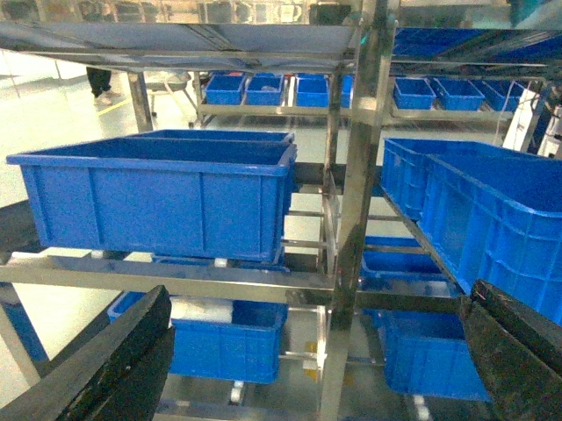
1. Should the hand be moved left or right to match up with the steel rack located at (356,194)?
1) left
2) right
2
2. How much farther forward along the gripper's axis is the steel rack located at (356,194) than the fingertips?
1) 19.7 cm
2) 65.3 cm
3) 10.9 cm
4) 35.9 cm
4
